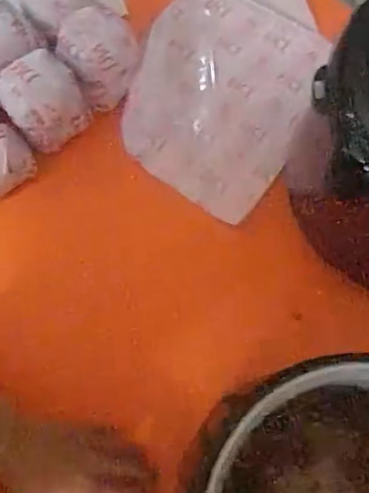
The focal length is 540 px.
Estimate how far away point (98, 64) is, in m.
0.607
